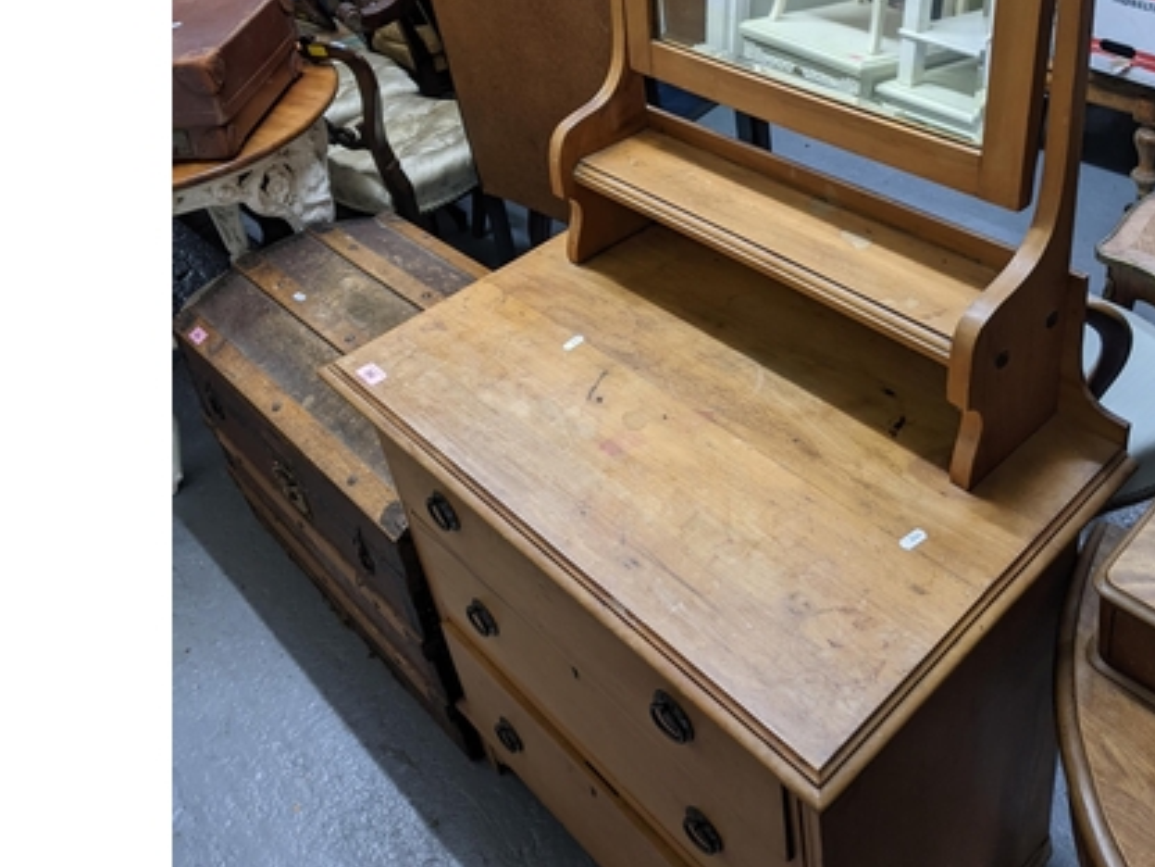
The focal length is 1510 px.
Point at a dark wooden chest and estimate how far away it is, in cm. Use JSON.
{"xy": [320, 426], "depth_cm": 234.0}
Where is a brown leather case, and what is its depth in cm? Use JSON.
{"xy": [229, 65], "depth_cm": 256.1}
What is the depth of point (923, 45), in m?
1.635
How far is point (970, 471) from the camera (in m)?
1.627
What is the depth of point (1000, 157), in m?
1.582
